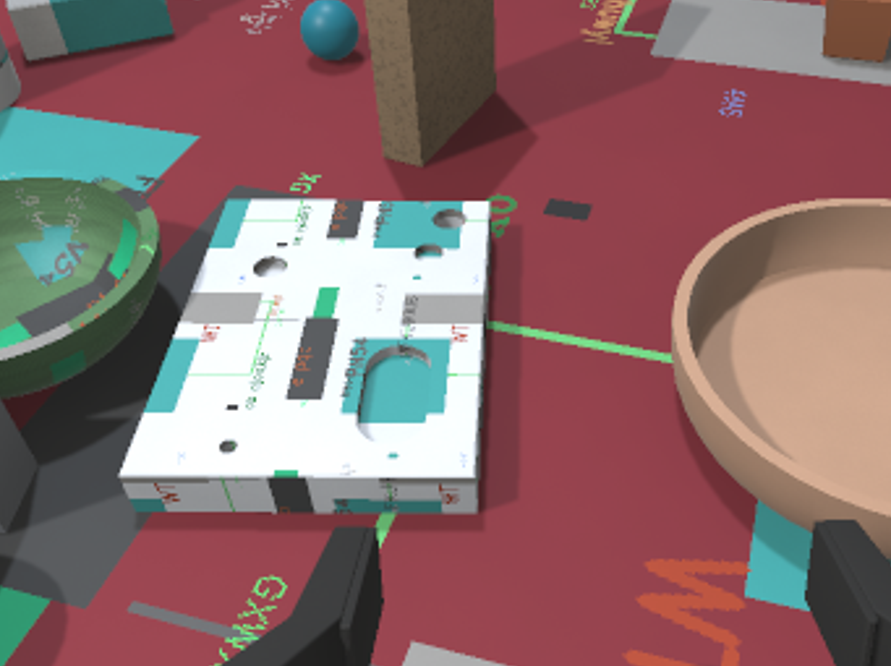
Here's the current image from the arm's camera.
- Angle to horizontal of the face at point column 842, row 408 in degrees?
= 0
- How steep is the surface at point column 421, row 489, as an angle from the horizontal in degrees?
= 88
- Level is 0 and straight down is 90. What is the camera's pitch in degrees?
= 42
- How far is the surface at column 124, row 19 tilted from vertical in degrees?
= 0
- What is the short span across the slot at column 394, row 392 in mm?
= 19
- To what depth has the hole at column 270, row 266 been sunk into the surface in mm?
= 4
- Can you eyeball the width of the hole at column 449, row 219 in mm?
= 11
